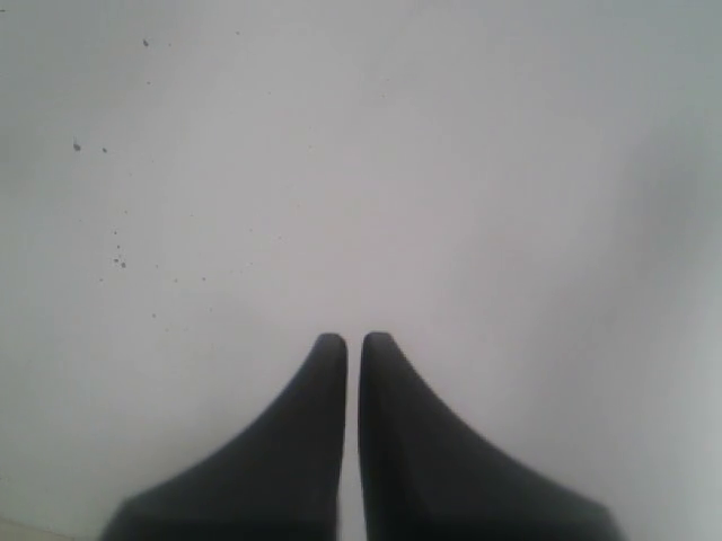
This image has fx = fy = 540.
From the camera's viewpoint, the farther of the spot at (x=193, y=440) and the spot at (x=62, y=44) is the spot at (x=193, y=440).
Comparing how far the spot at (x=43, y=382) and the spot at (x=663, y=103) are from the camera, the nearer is the spot at (x=43, y=382).
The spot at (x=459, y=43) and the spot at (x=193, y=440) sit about 24.6 in from each other.
